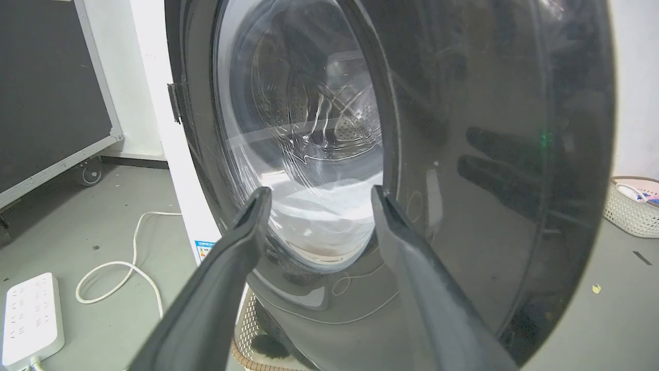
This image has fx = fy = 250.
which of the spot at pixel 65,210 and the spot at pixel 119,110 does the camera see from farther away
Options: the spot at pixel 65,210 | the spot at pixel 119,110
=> the spot at pixel 119,110
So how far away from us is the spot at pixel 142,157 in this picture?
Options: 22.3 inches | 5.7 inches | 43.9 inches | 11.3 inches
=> 43.9 inches
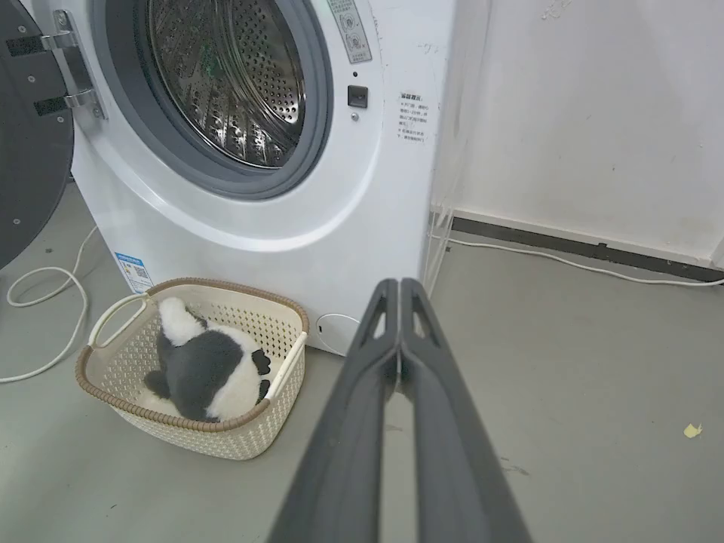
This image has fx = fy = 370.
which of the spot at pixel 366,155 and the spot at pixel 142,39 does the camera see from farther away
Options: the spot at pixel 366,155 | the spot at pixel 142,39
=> the spot at pixel 142,39
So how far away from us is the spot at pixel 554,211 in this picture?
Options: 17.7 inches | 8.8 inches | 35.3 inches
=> 35.3 inches
